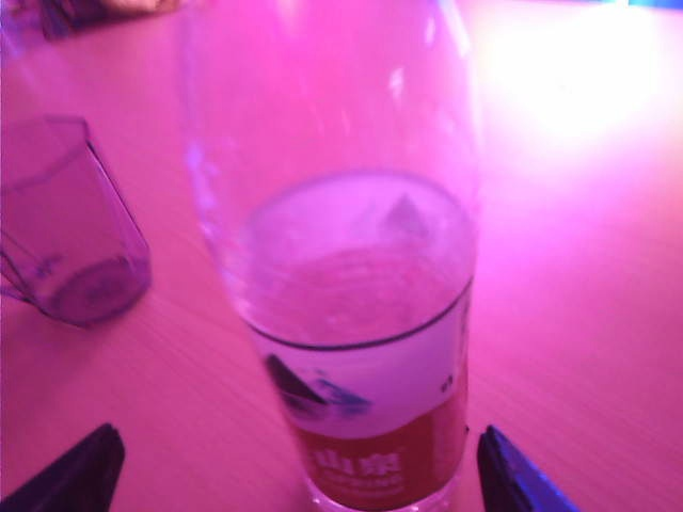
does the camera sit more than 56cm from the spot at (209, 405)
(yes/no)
no
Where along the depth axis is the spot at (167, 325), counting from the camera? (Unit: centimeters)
about 28.2cm
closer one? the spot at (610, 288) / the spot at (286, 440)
the spot at (286, 440)
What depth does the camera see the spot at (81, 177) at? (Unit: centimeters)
about 23.8cm
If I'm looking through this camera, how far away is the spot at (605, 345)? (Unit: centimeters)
about 23.5cm
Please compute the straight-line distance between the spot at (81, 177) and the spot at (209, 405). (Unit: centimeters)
about 12.8cm
